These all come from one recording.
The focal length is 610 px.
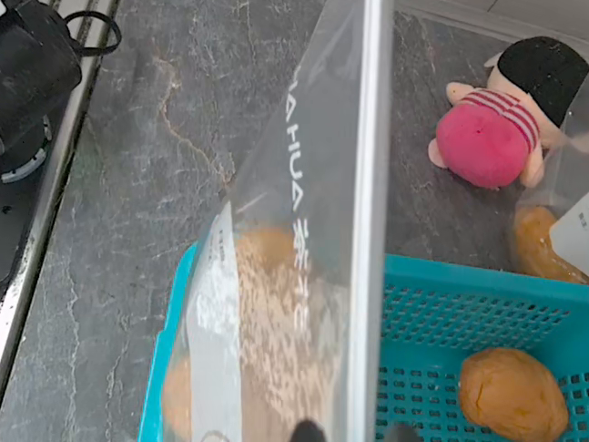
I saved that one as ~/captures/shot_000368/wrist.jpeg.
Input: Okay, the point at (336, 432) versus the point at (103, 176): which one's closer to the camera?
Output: the point at (336, 432)
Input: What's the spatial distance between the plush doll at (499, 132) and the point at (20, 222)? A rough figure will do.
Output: 16 inches
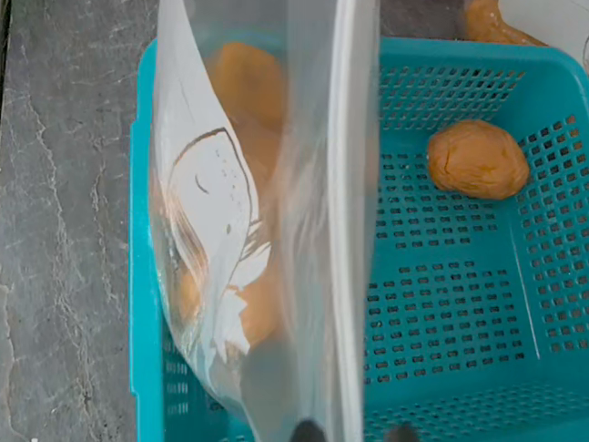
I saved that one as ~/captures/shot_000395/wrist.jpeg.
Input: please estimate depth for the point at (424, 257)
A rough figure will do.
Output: 20 inches
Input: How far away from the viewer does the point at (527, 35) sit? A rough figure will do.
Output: 19 inches
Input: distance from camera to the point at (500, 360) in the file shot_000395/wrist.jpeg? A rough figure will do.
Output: 20 inches
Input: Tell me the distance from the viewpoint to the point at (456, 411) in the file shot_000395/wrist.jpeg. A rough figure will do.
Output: 17 inches
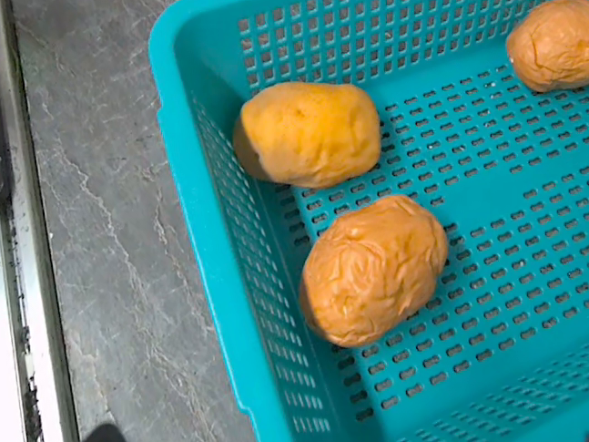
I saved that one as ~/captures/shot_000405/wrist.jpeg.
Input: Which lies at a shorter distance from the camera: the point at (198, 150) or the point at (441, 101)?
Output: the point at (198, 150)
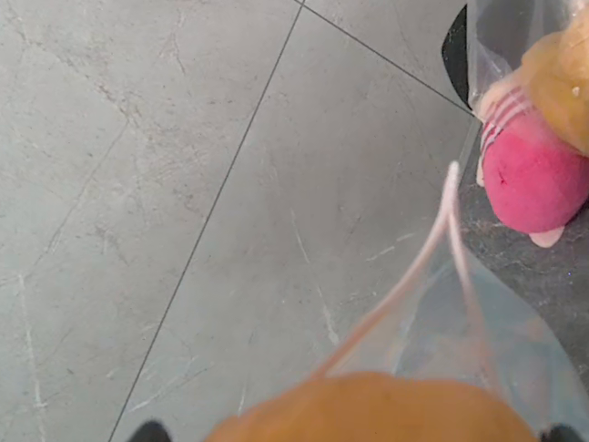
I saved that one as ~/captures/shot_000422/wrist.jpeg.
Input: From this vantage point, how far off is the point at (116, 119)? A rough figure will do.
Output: 20 inches
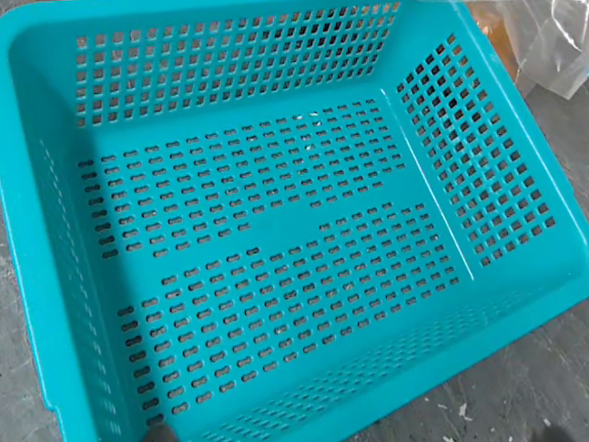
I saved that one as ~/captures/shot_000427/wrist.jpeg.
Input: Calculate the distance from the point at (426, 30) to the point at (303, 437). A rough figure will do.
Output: 13 inches
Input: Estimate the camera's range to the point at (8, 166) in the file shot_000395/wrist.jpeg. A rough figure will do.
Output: 18 inches
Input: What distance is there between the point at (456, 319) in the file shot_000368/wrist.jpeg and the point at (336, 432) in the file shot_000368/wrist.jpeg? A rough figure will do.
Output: 16 inches
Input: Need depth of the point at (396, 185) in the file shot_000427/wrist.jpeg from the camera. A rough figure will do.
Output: 20 inches
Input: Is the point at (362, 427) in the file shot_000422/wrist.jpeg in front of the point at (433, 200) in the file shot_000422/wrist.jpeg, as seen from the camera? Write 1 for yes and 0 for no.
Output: 1
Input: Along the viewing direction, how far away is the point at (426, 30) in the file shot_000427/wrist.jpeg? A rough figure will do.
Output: 19 inches
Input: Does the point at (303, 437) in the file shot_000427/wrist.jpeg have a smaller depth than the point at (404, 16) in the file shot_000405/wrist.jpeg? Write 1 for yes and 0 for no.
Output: 1
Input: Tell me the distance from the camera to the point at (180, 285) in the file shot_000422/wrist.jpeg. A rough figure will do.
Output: 21 inches
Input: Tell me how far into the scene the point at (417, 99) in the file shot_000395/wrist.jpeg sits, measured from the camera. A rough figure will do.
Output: 19 inches
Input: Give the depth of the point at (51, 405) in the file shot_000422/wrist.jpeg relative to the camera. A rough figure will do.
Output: 21 inches
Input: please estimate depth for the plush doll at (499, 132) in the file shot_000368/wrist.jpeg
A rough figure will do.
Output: 21 inches
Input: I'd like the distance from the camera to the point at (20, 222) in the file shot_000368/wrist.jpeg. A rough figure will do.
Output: 19 inches
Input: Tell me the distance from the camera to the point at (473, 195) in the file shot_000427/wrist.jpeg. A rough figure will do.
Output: 19 inches
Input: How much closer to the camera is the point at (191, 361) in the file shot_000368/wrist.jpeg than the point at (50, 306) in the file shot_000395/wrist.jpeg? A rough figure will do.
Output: 8 inches
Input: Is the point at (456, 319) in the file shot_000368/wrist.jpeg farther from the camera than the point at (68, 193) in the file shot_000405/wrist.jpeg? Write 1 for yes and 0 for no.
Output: 1
